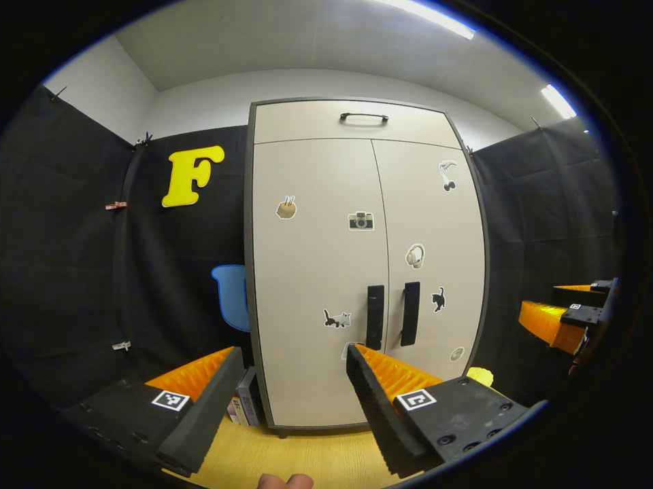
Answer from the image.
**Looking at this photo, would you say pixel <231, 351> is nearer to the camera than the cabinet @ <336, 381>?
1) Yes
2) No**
1) Yes

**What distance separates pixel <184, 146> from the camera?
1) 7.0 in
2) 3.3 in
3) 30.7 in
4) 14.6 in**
3) 30.7 in

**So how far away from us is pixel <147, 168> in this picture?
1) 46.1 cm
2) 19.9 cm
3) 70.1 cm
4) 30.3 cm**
3) 70.1 cm

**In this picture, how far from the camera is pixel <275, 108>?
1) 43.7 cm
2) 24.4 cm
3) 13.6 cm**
1) 43.7 cm

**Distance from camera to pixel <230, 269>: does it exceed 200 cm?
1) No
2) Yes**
1) No

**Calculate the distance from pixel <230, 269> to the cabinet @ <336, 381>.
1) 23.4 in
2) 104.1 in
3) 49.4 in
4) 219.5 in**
1) 23.4 in

